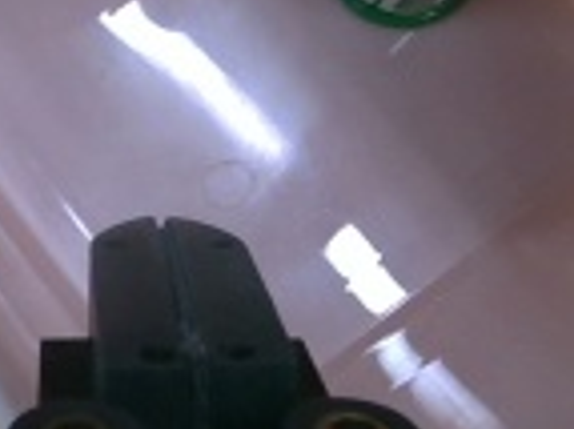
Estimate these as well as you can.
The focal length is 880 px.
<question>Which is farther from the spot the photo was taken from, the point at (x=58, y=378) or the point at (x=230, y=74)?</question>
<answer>The point at (x=230, y=74) is the farther one.</answer>
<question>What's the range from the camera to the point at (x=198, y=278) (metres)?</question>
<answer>Depth: 0.103 m.</answer>
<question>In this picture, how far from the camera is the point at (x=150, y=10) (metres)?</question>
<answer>0.226 m.</answer>
